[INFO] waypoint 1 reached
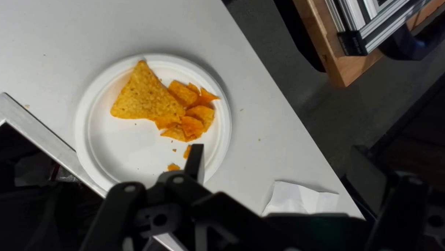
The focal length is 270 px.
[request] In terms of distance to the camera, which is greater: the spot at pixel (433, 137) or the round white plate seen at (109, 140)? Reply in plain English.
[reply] Seen from the camera, of the spot at pixel (433, 137) and the round white plate seen at (109, 140) the further one is the spot at pixel (433, 137).
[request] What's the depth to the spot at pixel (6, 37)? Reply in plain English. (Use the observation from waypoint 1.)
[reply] The camera sees the spot at pixel (6, 37) at a depth of 219 millimetres.
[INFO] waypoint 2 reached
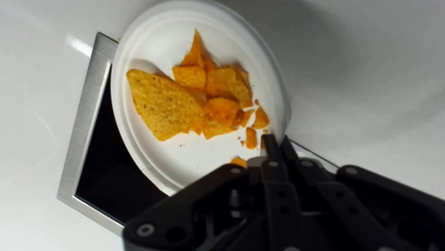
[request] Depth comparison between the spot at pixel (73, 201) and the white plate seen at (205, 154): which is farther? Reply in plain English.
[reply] Of the spot at pixel (73, 201) and the white plate seen at (205, 154), the more distant from the viewpoint is the spot at pixel (73, 201).
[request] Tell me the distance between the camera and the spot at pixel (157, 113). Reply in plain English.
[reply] The picture puts the spot at pixel (157, 113) at a depth of 200 millimetres.
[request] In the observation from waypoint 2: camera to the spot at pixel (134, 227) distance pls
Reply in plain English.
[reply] The distance from the camera to the spot at pixel (134, 227) is 87 millimetres.
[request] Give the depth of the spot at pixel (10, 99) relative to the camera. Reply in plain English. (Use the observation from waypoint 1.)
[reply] From where the picture was taken, the spot at pixel (10, 99) is about 229 millimetres away.
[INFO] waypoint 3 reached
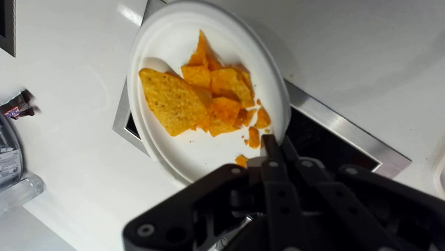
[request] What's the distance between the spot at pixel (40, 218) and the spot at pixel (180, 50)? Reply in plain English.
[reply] A straight line from the spot at pixel (40, 218) to the spot at pixel (180, 50) would be 588 millimetres long.
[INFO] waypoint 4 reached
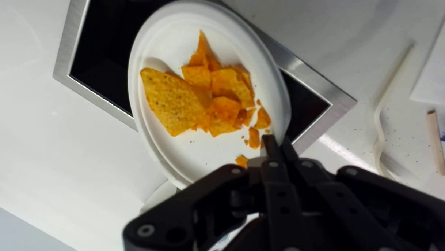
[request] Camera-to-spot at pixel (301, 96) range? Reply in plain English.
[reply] The distance from the camera to the spot at pixel (301, 96) comes out to 270 millimetres.
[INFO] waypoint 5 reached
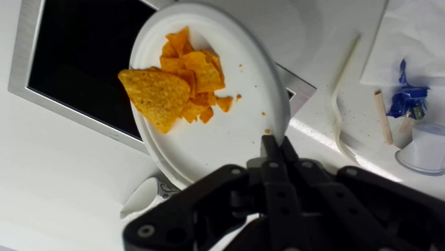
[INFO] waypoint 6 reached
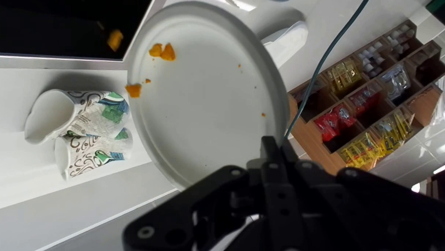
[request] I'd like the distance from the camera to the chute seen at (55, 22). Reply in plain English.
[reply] The chute seen at (55, 22) lies at roughly 268 millimetres from the camera.
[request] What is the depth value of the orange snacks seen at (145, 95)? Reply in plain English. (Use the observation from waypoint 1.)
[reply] Looking through the camera, the orange snacks seen at (145, 95) are about 259 millimetres away.
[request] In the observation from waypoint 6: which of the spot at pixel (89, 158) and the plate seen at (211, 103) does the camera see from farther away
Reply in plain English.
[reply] Between the spot at pixel (89, 158) and the plate seen at (211, 103), the greater distance from the camera belongs to the spot at pixel (89, 158).
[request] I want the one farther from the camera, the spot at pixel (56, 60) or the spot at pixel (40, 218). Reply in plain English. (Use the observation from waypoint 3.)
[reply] Between the spot at pixel (56, 60) and the spot at pixel (40, 218), the object deeper in the scene is the spot at pixel (40, 218).
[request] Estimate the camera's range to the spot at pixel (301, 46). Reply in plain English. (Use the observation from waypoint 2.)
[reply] Along the camera's viewing axis, the spot at pixel (301, 46) is 176 millimetres out.
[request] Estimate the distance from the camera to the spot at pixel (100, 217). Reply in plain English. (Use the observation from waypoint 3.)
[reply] Seen from the camera, the spot at pixel (100, 217) lies at a depth of 485 millimetres.
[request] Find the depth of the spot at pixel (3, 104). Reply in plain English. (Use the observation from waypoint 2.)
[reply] From where the picture was taken, the spot at pixel (3, 104) is about 264 millimetres away.
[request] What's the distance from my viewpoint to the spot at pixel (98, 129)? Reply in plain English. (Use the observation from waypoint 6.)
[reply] The camera is separated from the spot at pixel (98, 129) by 397 millimetres.
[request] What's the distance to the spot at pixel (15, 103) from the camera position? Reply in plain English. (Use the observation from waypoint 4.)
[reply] Along the camera's viewing axis, the spot at pixel (15, 103) is 369 millimetres out.
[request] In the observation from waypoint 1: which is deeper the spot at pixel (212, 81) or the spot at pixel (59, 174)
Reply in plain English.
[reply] Of the spot at pixel (212, 81) and the spot at pixel (59, 174), the one with the larger depth is the spot at pixel (59, 174).
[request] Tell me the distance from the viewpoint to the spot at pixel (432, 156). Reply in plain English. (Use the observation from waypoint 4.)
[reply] The distance from the camera to the spot at pixel (432, 156) comes out to 268 millimetres.
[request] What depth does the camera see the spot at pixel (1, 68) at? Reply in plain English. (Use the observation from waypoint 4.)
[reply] From where the picture was taken, the spot at pixel (1, 68) is about 342 millimetres away.
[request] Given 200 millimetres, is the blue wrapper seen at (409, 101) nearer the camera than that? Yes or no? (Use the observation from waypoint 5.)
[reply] No.
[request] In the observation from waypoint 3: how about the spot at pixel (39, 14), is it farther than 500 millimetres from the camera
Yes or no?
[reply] No.
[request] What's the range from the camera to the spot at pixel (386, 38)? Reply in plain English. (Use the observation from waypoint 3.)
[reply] The spot at pixel (386, 38) sits 204 millimetres from the camera.
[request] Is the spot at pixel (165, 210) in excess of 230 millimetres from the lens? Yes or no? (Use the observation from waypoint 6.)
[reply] No.
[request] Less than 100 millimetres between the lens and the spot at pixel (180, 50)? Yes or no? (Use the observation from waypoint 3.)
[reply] No.
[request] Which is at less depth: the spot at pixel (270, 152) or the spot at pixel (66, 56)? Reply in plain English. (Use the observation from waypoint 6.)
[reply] Weighing the spot at pixel (270, 152) against the spot at pixel (66, 56) for camera distance, the nearer is the spot at pixel (270, 152).
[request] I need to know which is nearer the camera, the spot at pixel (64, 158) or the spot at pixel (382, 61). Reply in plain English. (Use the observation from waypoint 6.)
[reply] From the camera's viewpoint, the closer of the spot at pixel (64, 158) and the spot at pixel (382, 61) is the spot at pixel (64, 158).
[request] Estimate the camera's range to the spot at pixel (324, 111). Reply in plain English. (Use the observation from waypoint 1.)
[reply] The distance from the camera to the spot at pixel (324, 111) comes out to 1446 millimetres.
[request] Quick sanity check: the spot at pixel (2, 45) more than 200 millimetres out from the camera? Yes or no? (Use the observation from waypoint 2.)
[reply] Yes.
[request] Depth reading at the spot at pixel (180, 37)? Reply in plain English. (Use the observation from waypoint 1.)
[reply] The picture puts the spot at pixel (180, 37) at a depth of 264 millimetres.
